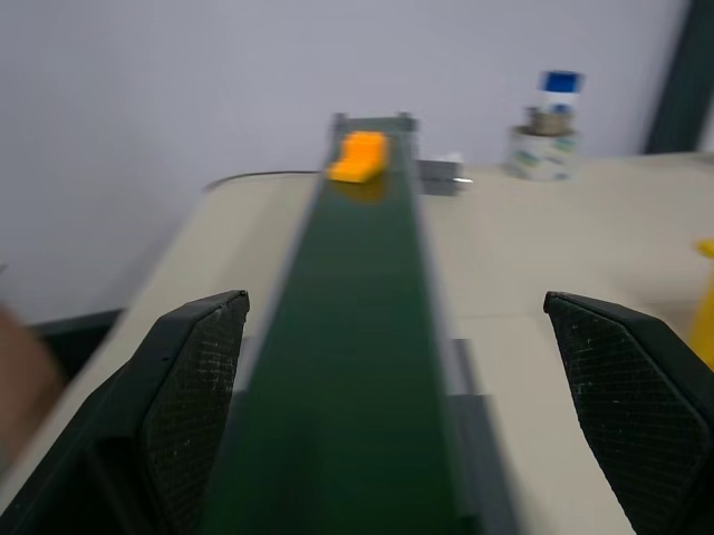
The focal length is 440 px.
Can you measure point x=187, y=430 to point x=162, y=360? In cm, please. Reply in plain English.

Estimated: 1.2cm.

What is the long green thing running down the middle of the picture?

A conveyor belt

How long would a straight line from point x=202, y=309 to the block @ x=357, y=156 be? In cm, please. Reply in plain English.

They're about 31.9cm apart.

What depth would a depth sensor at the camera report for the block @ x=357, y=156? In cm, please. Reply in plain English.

Approximately 38.4cm.

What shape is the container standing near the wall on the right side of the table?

Round, like a short cylinder

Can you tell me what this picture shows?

A robot gripper's two black fingers face a green conveyor belt on a pale table, with an orange object near the belt's far end and a round container off to the right.

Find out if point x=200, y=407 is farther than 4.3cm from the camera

yes

